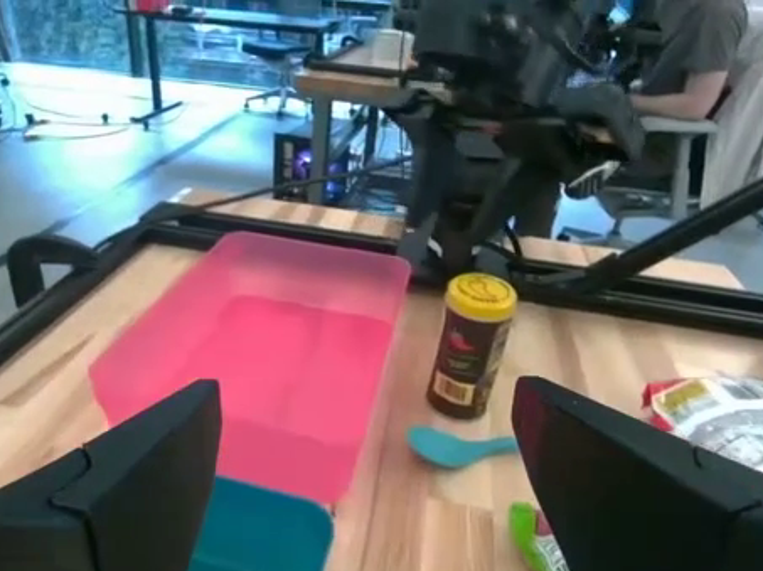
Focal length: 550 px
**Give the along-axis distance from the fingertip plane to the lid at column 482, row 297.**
270 mm forward.

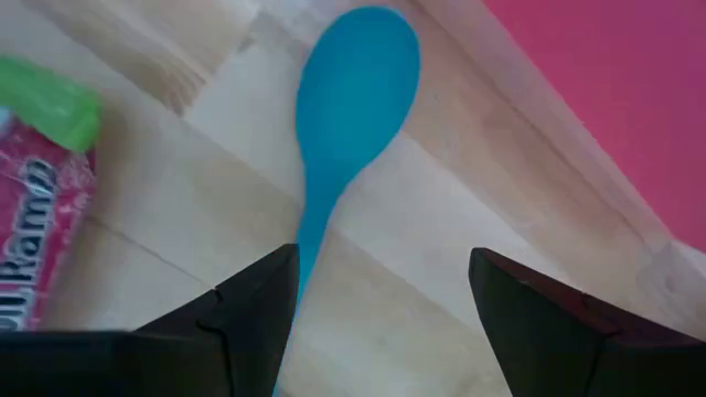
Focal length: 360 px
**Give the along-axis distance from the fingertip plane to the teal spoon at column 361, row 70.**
29 mm forward.

